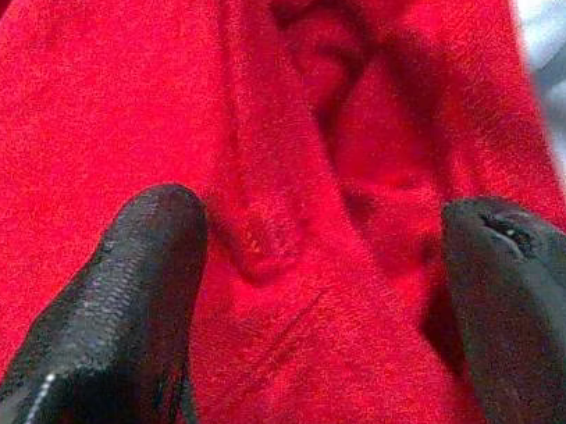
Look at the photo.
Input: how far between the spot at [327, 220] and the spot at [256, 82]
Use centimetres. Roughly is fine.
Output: Approx. 3cm
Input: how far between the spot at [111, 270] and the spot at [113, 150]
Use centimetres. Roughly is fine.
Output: Approx. 5cm
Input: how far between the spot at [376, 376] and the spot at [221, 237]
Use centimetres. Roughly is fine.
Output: Approx. 4cm
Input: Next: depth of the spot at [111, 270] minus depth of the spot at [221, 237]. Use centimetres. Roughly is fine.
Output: Approx. -4cm
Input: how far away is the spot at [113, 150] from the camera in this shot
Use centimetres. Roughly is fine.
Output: Approx. 12cm
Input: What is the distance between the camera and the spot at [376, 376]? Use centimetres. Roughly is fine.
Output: Approx. 10cm
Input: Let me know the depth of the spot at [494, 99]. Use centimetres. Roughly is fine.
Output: Approx. 11cm
